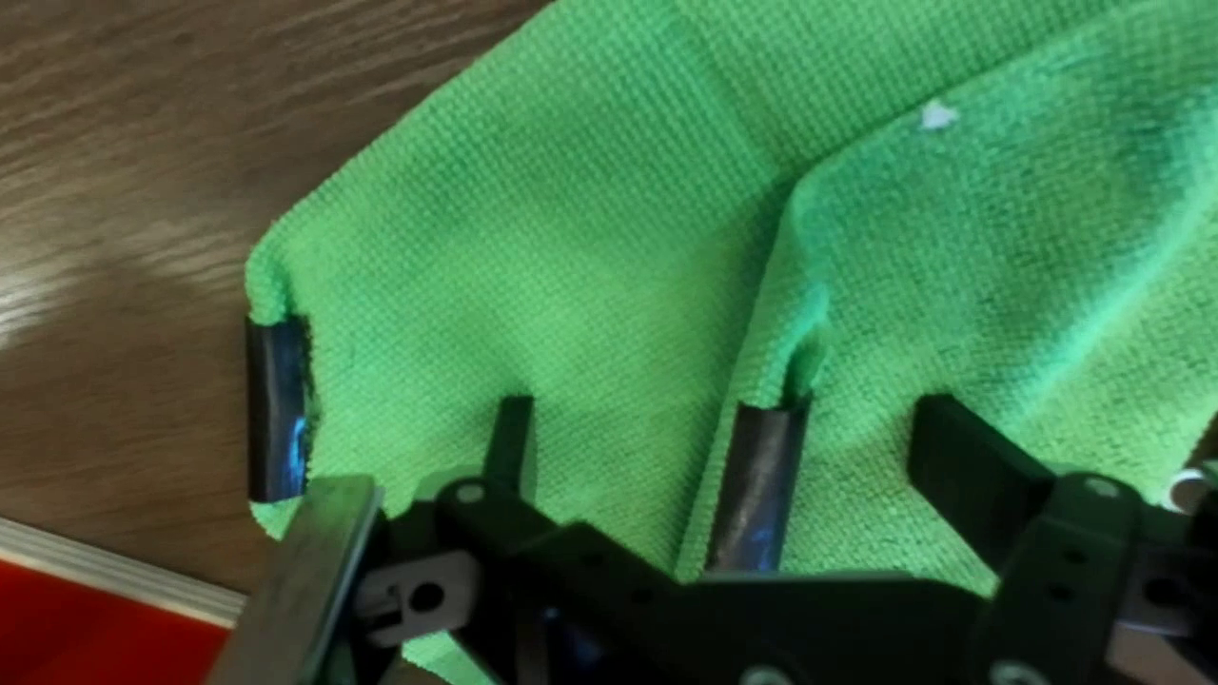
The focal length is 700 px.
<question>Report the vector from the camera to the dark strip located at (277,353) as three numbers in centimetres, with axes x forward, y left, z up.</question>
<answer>(15.3, 7.3, -0.2)</answer>
